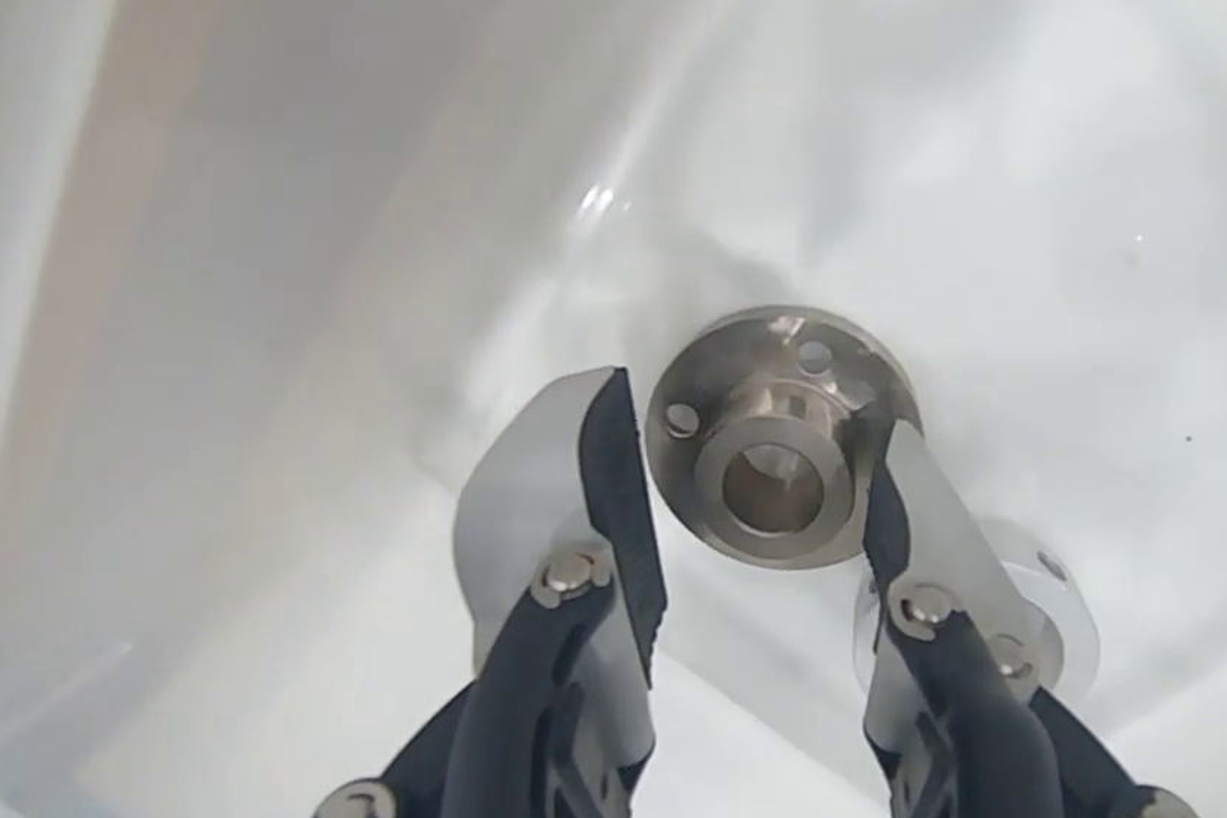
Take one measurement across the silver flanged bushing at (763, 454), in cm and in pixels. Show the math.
Physical span ~ 5.0 cm
Edge pixels: (716, 549), (834, 316)
Span in pixels = sqrt((834 - 716)**2 + (549 - 316)**2) = 261 px
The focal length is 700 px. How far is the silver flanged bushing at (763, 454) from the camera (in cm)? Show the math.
Depth = focal length * physical span / span in pixels = 700 * 5.0 / 261 = 13.4 cm
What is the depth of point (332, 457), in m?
0.172
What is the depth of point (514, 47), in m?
0.125
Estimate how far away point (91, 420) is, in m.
0.180
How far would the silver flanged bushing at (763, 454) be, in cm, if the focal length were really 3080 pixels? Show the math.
Depth = focal length * physical span / span in pixels = 3080 * 5.0 / 261 = 59.0 cm
